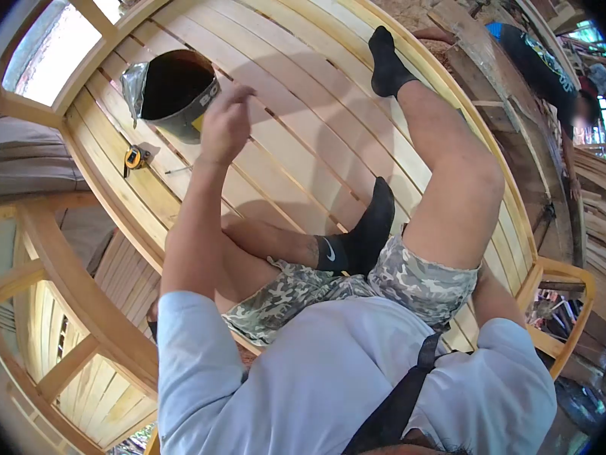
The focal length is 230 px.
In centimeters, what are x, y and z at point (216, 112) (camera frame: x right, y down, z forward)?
(-12.9, -17.2, 30.0)

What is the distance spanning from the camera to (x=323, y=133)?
21.34 inches

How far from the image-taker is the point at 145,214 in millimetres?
507

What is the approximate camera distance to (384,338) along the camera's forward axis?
28.1 centimetres

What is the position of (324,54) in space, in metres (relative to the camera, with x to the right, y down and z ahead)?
(0.061, -0.485, 0.519)

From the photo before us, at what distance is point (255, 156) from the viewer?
532 millimetres

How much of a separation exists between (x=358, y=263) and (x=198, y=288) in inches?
13.50

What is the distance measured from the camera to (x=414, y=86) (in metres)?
0.39

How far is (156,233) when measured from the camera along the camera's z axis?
517mm

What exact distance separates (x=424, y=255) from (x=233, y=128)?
35.4 cm

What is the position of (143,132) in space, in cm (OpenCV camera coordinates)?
(-43.1, -25.8, 48.3)

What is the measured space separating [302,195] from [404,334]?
37.9 cm

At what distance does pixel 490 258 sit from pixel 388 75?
0.71 meters

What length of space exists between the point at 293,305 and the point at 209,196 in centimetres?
25.5

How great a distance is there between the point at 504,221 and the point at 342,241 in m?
0.66

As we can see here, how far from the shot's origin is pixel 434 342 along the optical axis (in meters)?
0.23

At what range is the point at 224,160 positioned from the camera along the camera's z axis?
13.35 inches

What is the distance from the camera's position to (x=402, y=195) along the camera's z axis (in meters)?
0.58
